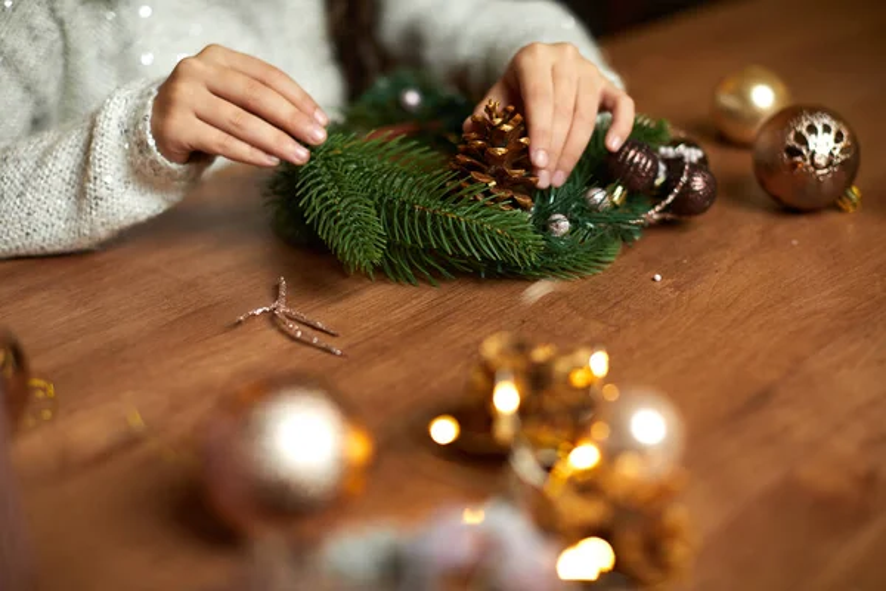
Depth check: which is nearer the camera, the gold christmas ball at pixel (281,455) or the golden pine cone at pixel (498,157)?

gold christmas ball

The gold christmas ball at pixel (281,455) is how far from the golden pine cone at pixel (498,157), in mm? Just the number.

259

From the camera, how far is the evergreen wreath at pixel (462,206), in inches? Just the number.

30.1

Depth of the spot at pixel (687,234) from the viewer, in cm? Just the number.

84.4

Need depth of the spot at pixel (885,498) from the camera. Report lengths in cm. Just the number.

62.2

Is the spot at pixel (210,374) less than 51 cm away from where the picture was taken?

no

